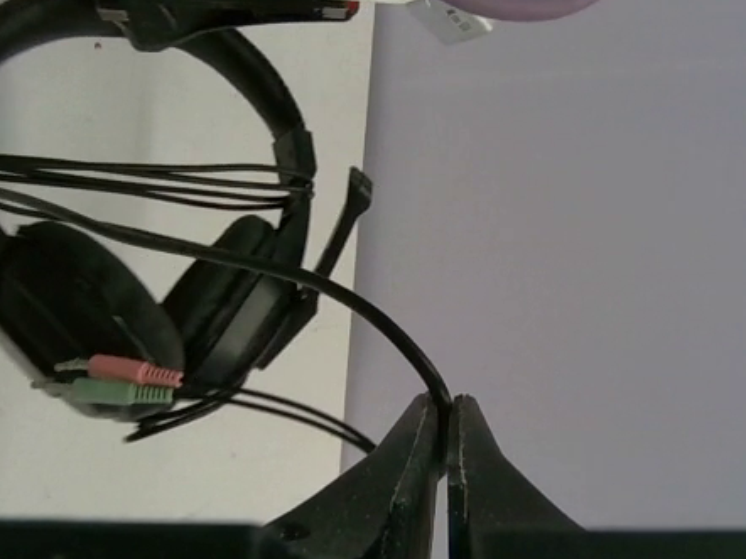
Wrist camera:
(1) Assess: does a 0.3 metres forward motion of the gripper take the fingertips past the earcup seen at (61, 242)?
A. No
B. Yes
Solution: B.
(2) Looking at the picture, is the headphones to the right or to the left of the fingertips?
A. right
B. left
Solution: B.
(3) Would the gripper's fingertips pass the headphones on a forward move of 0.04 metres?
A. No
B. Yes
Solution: A.
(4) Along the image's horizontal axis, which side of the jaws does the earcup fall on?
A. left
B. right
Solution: A.
